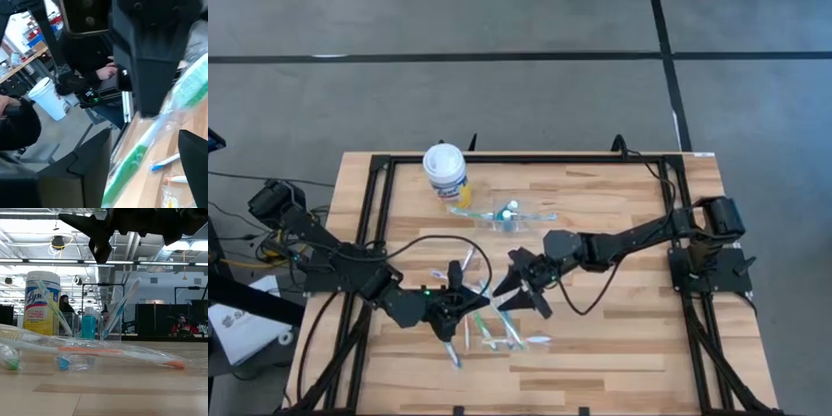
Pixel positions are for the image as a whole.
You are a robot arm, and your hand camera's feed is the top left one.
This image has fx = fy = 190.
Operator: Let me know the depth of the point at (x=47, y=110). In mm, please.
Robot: It's 2915 millimeters away.
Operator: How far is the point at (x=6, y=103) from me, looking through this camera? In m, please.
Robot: About 0.614 meters.
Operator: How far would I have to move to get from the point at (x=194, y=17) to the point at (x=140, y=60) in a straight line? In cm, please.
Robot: About 4.6 centimeters, straight-line.
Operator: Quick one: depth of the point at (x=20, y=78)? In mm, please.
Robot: Estimated at 3180 millimeters.
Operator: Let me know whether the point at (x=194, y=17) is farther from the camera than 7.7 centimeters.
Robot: yep
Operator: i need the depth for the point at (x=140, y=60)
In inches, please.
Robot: Its depth is about 4.6 inches.
